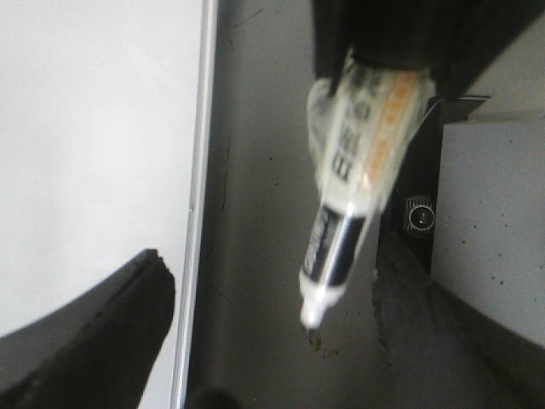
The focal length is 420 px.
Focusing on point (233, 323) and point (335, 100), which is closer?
point (335, 100)

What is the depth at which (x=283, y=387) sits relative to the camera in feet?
3.40

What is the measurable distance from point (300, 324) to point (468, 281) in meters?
0.48

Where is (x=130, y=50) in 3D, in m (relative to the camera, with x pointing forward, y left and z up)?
(0.355, 0.120, 0.114)

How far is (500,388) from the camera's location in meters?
0.06

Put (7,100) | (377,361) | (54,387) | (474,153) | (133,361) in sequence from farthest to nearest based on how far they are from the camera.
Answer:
(377,361)
(474,153)
(7,100)
(133,361)
(54,387)

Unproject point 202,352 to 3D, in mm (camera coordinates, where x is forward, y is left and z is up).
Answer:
(1073, 181, -426)

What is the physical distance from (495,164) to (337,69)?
63.4cm

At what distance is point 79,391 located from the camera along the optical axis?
0.07m

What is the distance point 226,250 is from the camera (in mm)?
1070

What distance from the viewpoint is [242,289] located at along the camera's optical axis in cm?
106.2

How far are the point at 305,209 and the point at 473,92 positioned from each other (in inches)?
18.90

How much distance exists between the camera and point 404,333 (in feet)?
0.32

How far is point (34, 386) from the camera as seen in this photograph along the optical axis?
2.45 inches

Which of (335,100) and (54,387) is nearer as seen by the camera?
(54,387)

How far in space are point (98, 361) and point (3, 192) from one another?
1.069 feet

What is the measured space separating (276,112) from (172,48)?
68.5cm

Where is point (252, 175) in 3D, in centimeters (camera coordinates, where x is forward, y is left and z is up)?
(106.0, 5.3, 2.4)

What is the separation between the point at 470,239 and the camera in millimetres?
681

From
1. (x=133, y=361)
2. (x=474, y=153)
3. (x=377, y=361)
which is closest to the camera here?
(x=133, y=361)

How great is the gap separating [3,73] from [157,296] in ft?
1.06

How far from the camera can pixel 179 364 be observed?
0.41 meters

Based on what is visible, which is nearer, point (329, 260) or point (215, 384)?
point (329, 260)
